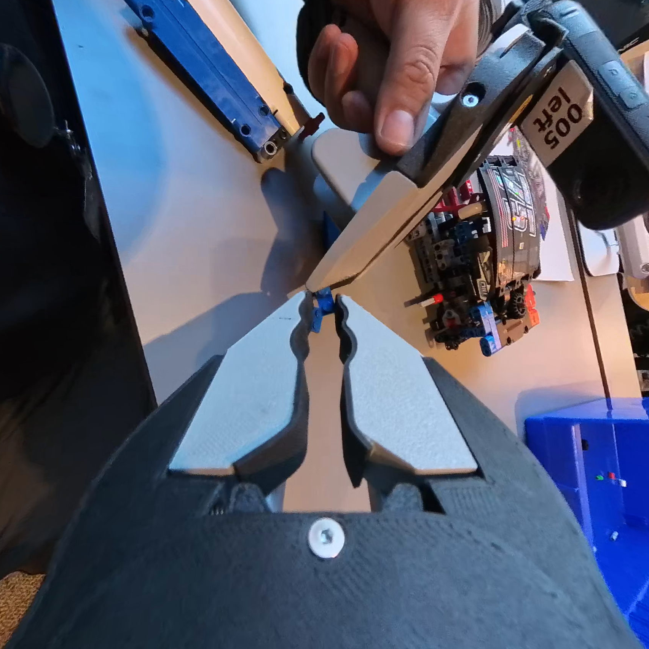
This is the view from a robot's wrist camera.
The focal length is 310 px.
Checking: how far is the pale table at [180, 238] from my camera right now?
0.17 m
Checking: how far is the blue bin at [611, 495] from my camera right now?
0.44 m
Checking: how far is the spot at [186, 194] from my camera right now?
0.17 m
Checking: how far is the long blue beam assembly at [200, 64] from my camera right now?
0.17 m
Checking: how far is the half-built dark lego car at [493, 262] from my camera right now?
0.22 m
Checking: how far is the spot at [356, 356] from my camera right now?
0.10 m
